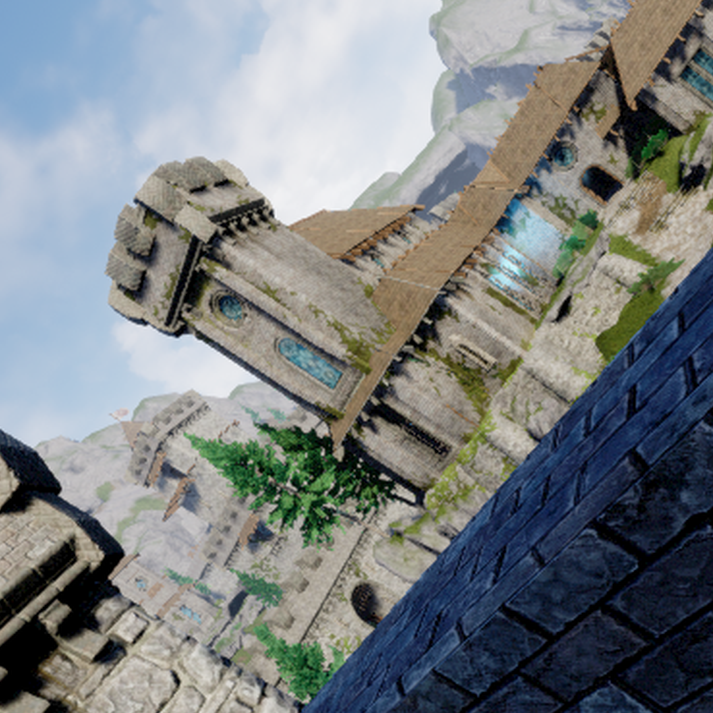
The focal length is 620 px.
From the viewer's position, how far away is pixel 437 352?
3427cm

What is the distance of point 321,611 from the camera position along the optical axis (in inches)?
2079

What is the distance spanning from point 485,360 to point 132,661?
27.2 meters

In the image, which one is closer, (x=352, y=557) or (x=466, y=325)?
(x=466, y=325)

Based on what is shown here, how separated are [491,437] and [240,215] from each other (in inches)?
695

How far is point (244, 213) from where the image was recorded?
117ft

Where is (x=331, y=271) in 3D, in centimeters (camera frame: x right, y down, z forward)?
(-112, -448, 3651)

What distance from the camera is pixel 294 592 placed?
5322 cm

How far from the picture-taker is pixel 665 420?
1542 millimetres

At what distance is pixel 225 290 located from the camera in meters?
34.4

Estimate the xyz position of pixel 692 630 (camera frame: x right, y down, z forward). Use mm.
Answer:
(1037, 842, 1677)

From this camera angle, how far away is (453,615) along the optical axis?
7.25 feet

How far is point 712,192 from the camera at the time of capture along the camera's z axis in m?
33.9

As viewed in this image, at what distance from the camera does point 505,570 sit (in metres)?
1.97

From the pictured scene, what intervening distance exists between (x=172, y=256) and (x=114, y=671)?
27.9 meters

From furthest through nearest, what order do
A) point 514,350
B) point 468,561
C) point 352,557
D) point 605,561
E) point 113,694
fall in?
1. point 352,557
2. point 514,350
3. point 113,694
4. point 468,561
5. point 605,561

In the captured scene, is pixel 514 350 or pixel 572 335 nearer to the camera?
pixel 514 350

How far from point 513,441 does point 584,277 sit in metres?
12.0

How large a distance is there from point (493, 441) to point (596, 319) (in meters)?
10.7

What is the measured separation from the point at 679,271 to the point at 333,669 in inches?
1070

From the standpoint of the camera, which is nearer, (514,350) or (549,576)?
(549,576)

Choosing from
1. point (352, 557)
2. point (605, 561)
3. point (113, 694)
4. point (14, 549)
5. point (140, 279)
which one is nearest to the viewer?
point (605, 561)

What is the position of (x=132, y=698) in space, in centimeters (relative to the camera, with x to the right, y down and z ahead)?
(-285, 442, 785)
